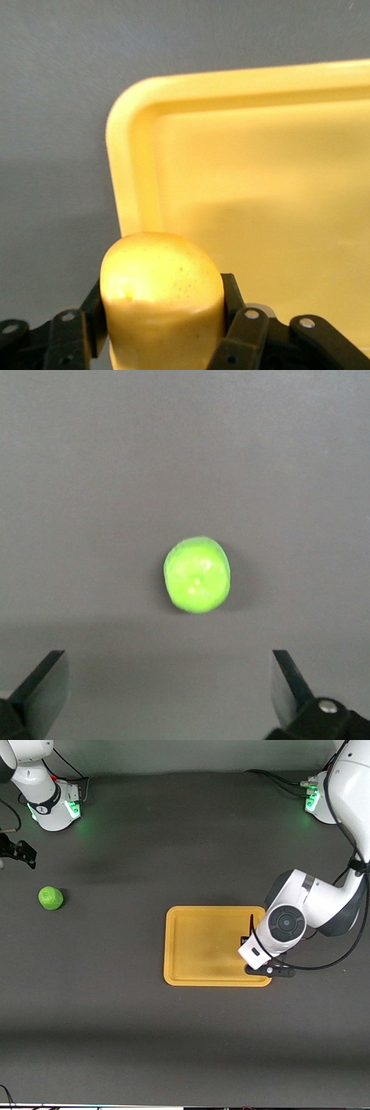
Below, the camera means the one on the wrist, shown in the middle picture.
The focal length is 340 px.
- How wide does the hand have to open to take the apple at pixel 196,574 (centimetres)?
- 6.6 centimetres
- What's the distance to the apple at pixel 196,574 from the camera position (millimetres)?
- 326 millimetres
